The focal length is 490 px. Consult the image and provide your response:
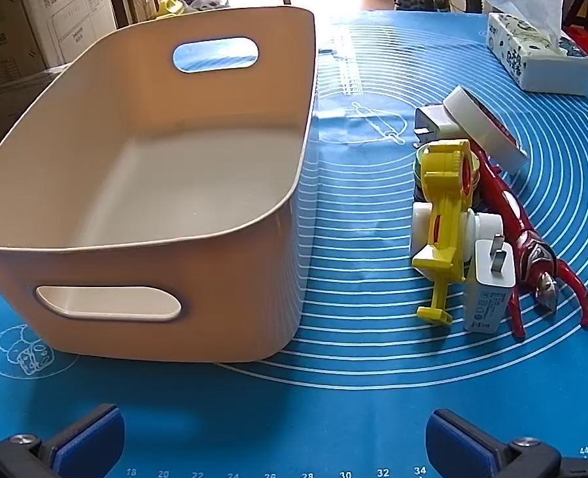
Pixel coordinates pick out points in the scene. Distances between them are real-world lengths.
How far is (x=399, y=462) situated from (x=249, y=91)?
1.147 feet

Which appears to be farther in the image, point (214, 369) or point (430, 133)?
point (430, 133)

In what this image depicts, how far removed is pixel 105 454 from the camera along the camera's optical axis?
0.392 ft

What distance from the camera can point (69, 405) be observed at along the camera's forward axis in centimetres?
27.1

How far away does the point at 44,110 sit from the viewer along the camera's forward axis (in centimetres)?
32.7

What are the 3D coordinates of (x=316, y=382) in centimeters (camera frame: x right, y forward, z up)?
(1.3, 27.1, -8.2)

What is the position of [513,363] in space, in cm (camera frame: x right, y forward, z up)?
(13.2, 26.5, -7.1)

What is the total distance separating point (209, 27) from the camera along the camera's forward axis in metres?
0.413

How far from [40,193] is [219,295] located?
18.7 cm

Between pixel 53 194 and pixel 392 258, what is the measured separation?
0.252m

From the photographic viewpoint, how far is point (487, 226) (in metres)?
0.302

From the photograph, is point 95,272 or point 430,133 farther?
point 430,133

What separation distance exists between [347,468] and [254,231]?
0.436 feet

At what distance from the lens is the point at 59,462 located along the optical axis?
0.094m

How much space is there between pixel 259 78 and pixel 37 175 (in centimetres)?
22.1

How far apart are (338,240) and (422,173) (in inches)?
3.40

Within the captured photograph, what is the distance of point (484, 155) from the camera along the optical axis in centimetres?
35.2

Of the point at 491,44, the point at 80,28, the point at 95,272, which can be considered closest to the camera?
the point at 95,272

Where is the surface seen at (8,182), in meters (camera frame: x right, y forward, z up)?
(-0.187, 0.283, 0.043)

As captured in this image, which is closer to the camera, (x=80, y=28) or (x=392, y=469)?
(x=392, y=469)

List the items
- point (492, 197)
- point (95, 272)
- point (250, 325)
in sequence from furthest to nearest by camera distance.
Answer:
point (492, 197)
point (250, 325)
point (95, 272)

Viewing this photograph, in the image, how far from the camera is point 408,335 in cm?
28.7

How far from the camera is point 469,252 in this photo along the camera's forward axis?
0.291 metres
